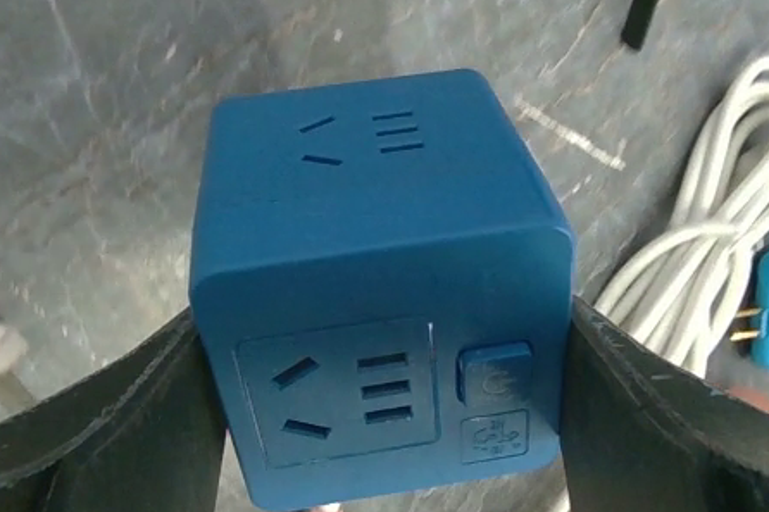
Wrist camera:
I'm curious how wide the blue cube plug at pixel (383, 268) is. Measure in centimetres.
5.8 cm, roughly.
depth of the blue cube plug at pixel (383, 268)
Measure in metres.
Close to 0.111 m.
